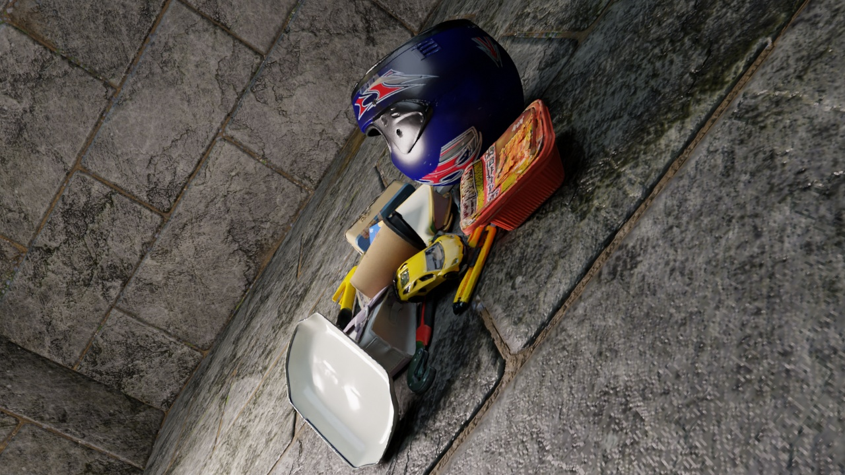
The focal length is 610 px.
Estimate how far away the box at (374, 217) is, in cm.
124.7
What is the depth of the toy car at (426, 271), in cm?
93.9
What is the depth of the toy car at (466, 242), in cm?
97.1
